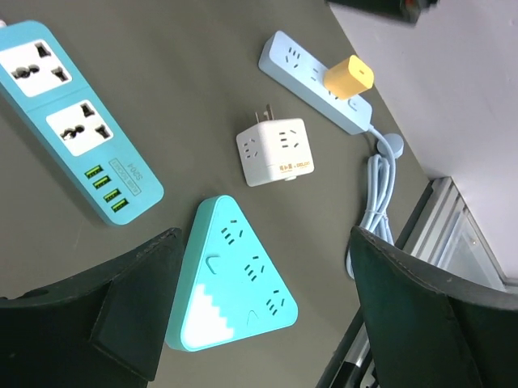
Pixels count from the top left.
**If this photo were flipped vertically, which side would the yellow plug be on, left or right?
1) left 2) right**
2

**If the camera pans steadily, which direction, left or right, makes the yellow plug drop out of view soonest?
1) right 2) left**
2

